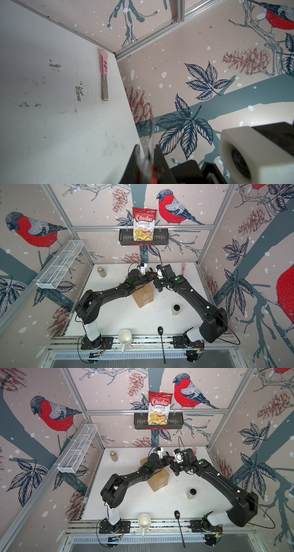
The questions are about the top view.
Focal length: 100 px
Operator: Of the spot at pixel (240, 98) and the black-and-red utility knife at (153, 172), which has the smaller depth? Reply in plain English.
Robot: The black-and-red utility knife at (153, 172).
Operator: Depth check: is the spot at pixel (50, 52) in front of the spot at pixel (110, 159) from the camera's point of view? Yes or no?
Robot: Yes.
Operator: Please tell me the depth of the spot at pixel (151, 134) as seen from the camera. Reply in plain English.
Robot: It's 62.4 cm away.
